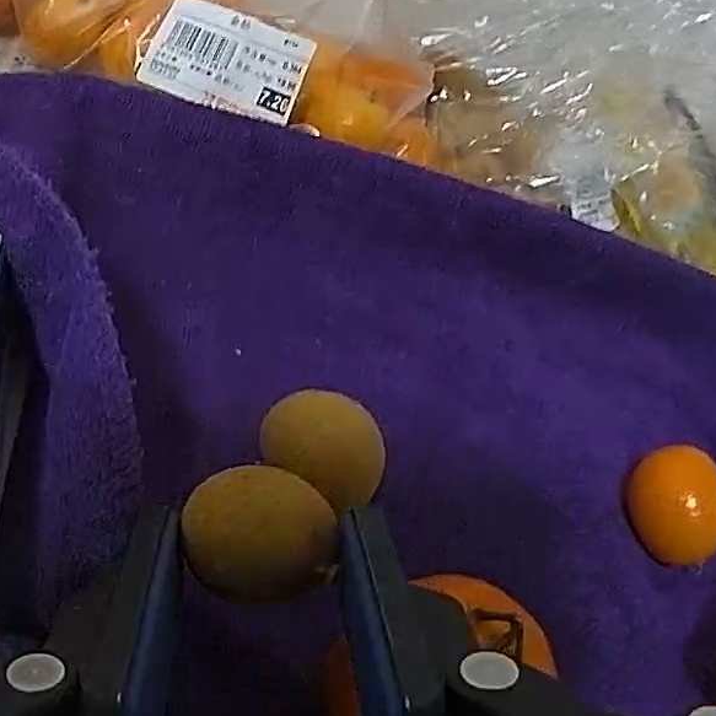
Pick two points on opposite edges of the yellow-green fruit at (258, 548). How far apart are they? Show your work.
True size ≈ 2.2 cm
Endpoints: (258, 466), (258, 602)
Size in the image = 602 − 466 = 136 px
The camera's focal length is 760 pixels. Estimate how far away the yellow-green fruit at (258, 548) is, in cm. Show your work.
Depth = focal length × true size ÷ size in the image = 760 × 2.2 ÷ 136 = 12.3 cm
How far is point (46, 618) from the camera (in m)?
0.105
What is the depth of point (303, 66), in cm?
24.6
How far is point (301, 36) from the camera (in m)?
0.247
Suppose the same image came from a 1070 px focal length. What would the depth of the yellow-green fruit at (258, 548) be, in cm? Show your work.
Depth = focal length × true size ÷ size in the image = 1070 × 2.2 ÷ 136 = 17.3 cm
